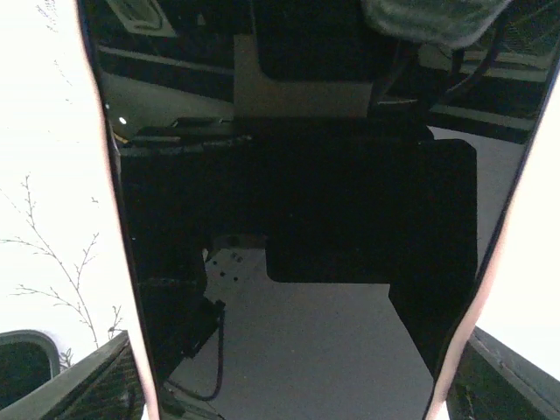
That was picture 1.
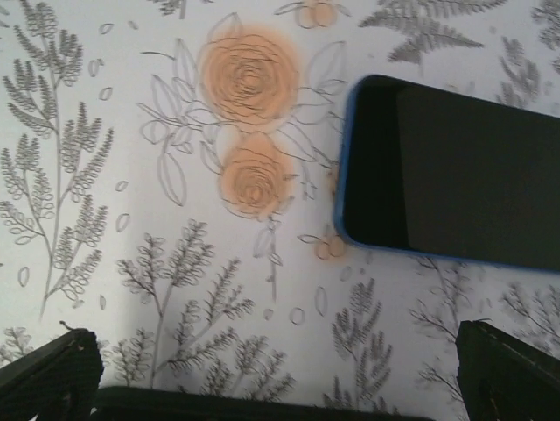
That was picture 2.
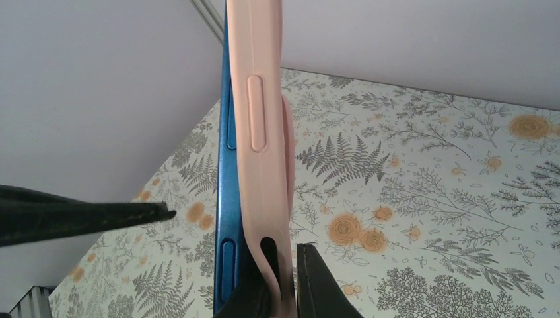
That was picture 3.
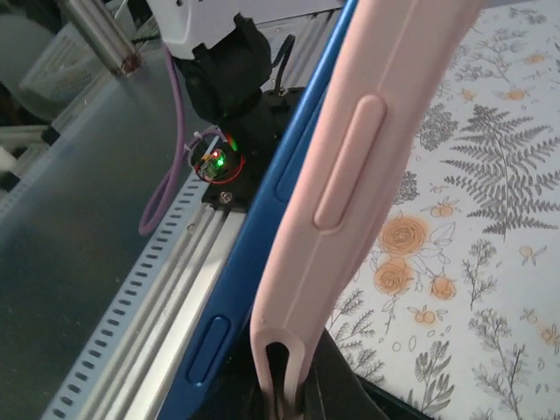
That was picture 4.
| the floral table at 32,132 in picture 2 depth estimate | 13 centimeters |
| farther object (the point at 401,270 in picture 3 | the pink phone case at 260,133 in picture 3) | the point at 401,270 in picture 3 |
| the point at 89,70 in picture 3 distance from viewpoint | 56 centimeters |
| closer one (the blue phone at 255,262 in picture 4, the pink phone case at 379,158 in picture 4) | the pink phone case |
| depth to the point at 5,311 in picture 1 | 16 centimeters |
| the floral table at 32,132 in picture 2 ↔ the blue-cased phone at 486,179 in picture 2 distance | 18 centimeters |
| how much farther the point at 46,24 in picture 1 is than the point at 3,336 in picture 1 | 2 centimeters |
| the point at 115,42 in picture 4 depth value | 73 centimeters |
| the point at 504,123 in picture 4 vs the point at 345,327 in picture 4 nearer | the point at 345,327 in picture 4 |
